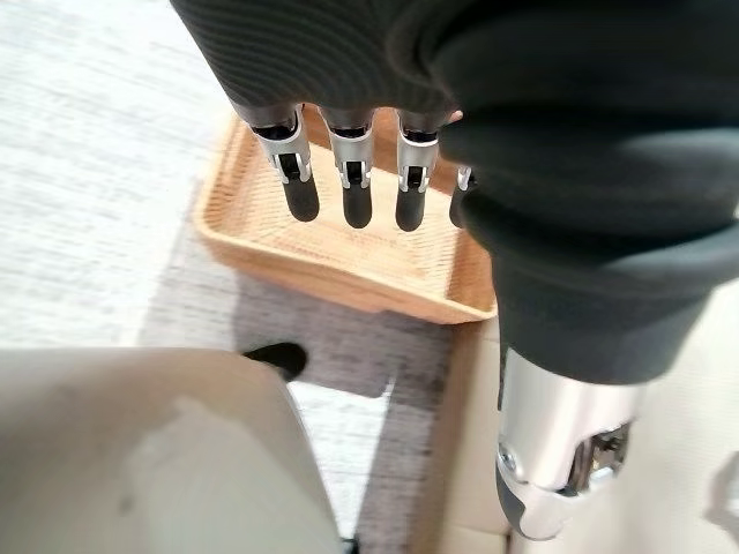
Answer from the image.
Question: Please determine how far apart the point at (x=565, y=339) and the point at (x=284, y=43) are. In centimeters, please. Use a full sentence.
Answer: The distance of the point at (x=565, y=339) from the point at (x=284, y=43) is about 7.6cm.

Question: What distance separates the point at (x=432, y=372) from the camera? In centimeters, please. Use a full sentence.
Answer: In camera coordinates, the point at (x=432, y=372) has a depth of 66.1cm.

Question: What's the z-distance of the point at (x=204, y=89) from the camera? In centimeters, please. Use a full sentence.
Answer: From the lens, the point at (x=204, y=89) is about 62.5cm away.

